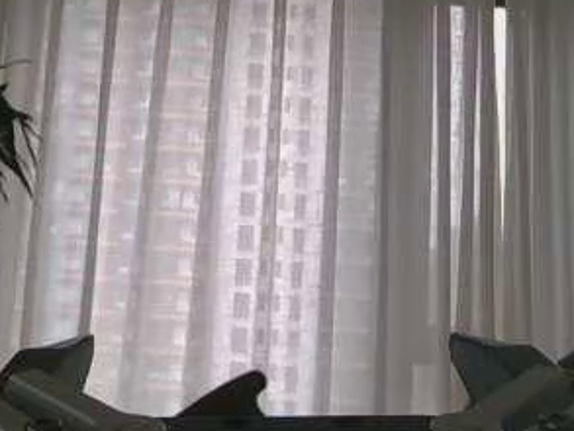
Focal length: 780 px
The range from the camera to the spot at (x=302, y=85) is 258.7 centimetres.
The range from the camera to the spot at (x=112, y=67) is 253.8 centimetres.
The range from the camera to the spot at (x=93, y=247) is 246.6 centimetres.
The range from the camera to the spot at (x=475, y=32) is 266.3 centimetres.
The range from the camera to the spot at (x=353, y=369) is 249.6 centimetres.
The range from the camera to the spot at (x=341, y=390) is 248.6 centimetres.
